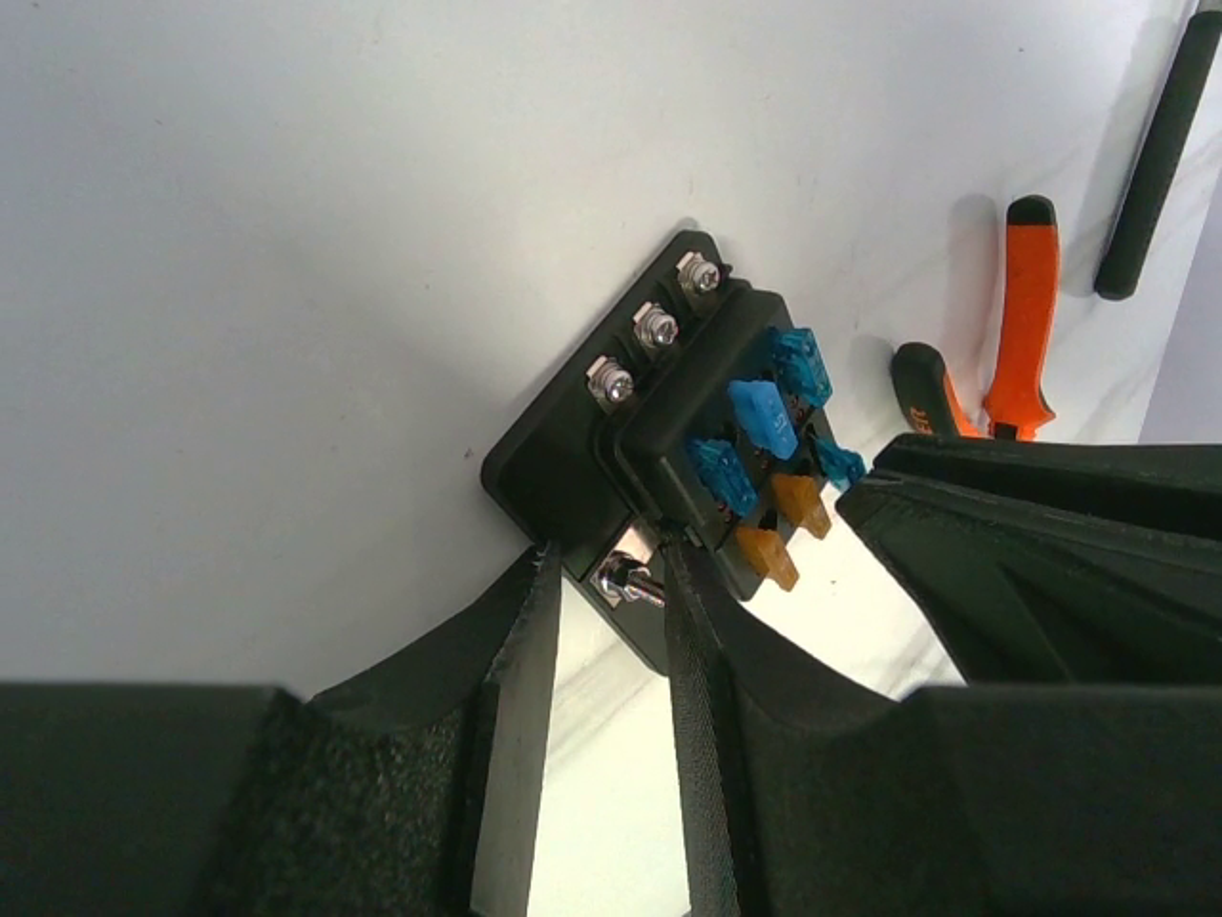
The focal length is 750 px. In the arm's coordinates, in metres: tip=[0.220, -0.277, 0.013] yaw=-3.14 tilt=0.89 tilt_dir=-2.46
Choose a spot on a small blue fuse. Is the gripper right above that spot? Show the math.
Small blue fuse: at (718, 467)
Going straight down, the gripper lands at: (571, 547)
Gap right in the image ≈ 0.019 m
Gap up in the image ≈ 0.018 m
Image right, in the arm's axes = (cos(yaw), sin(yaw)) = (cos(-3.14), sin(-3.14)) = (-1.000, -0.002)
Image up, in the arm's axes = (-sin(yaw), cos(yaw)) = (0.002, -1.000)
Move = gap right · image right + gap up · image up = 0.019 · (-1.000, -0.002) + 0.018 · (0.002, -1.000) = (-0.019, -0.018) m
New position = tip + move = (0.220, -0.277) + (-0.019, -0.018) = (0.201, -0.295) m
Distance to move = √((-0.019)² + (-0.018)²) = 0.026 m
Lined up (within 0.02 m)? 0.026 ≥ 0.02, so no
